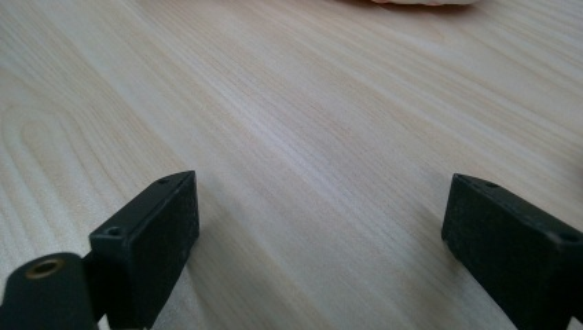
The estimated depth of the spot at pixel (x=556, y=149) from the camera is 12 cm.
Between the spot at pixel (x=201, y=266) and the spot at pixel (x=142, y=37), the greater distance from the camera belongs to the spot at pixel (x=142, y=37).
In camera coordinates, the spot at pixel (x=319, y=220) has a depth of 11 cm.
